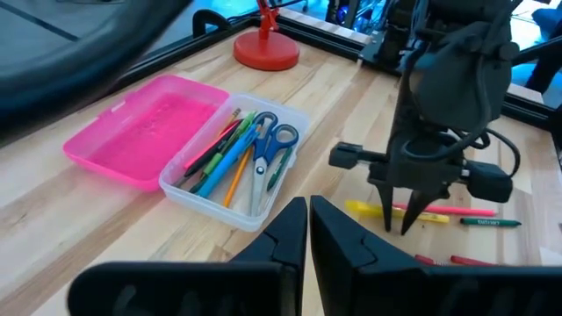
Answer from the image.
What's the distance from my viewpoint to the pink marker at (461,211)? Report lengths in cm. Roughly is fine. Looking through the camera, the pink marker at (461,211) is about 39 cm away.
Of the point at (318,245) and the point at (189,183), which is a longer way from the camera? For the point at (318,245) versus the point at (189,183), the deeper object is the point at (189,183).
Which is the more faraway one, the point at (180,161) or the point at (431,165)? Comparing the point at (431,165) and the point at (180,161), the more distant object is the point at (180,161).
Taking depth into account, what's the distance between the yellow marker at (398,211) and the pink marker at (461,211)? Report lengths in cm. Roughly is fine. The real-world distance between the yellow marker at (398,211) and the pink marker at (461,211) is approximately 10 cm.
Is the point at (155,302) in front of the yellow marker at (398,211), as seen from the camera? Yes
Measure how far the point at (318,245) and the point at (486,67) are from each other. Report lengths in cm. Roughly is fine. The 3D distance between the point at (318,245) and the point at (486,67) comes to 22 cm.
